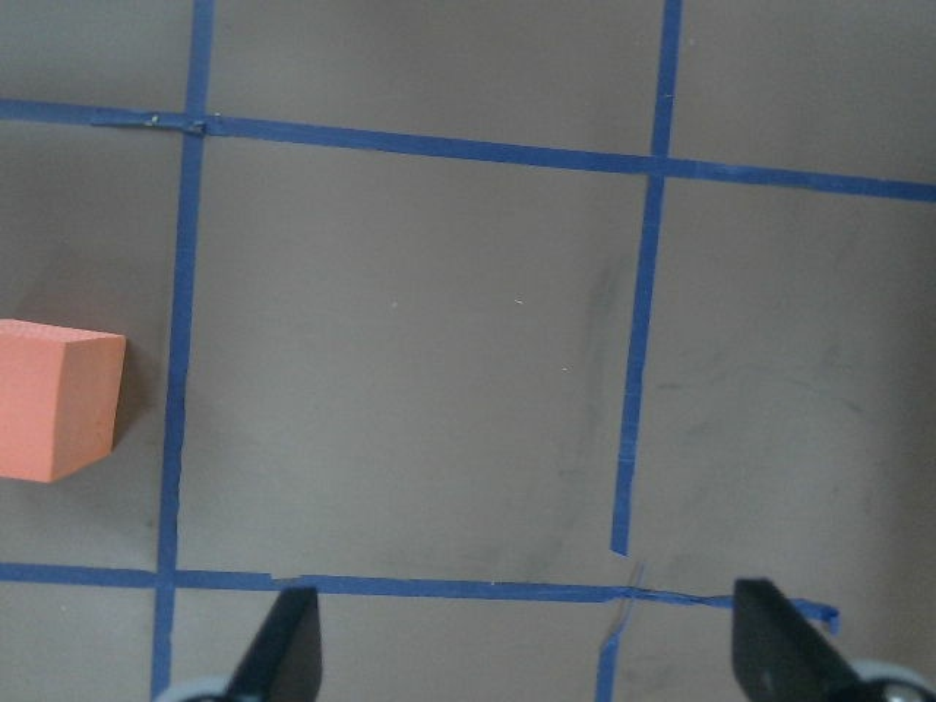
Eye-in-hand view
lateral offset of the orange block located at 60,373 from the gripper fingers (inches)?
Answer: About 7.6 in left.
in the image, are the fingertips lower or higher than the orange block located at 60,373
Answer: The fingertips are lower in the image.
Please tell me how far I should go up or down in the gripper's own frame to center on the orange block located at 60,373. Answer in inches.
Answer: Move the gripper 1.3 in up.
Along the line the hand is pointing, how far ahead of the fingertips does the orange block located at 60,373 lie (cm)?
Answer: Still 14.0 cm.
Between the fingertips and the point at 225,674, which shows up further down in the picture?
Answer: The point at 225,674 is further down in the picture.
